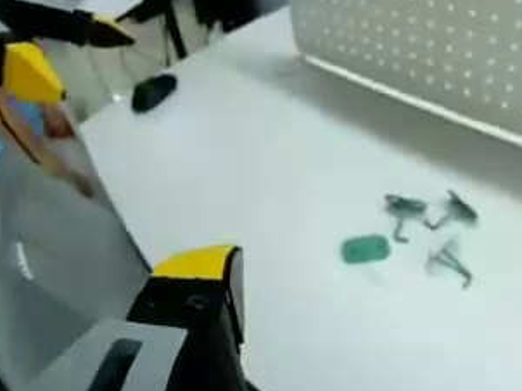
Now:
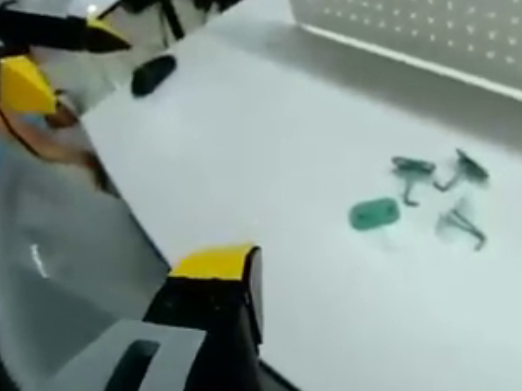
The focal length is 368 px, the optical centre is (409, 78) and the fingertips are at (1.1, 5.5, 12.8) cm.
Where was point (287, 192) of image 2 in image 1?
[281, 221]
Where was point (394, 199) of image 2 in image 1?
[385, 236]
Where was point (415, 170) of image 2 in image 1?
[407, 208]
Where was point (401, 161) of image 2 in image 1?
[394, 199]
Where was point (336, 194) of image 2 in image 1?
[327, 226]
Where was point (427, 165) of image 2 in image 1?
[419, 204]
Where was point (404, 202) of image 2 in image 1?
[395, 239]
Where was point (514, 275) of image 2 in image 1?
[499, 313]
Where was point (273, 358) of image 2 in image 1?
[260, 382]
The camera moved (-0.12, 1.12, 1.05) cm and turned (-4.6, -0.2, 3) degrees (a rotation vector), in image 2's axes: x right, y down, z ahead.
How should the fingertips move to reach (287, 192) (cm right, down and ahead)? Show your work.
Match in image 1: (281, 221)
Lens distortion: too large to triangulate
Depth ≈ 34.1 cm
Right of the camera ≈ -12.2 cm
Down from the camera ≈ 11.4 cm
From the fingertips = (right, down, depth) − fingertips = (-12.2, 11.4, 34.1) − (1.1, 5.5, 12.8) = (-13.3, 5.9, 21.3) cm
Between the fingers? no
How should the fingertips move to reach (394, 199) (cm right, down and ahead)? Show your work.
Match in image 1: (385, 236)
Lens distortion: too large to triangulate
Depth ≈ 32.2 cm
Right of the camera ≈ -1.3 cm
Down from the camera ≈ 11.0 cm
From the fingertips = (right, down, depth) − fingertips = (-1.3, 11.0, 32.2) − (1.1, 5.5, 12.8) = (-2.4, 5.5, 19.4) cm
Between the fingers? no
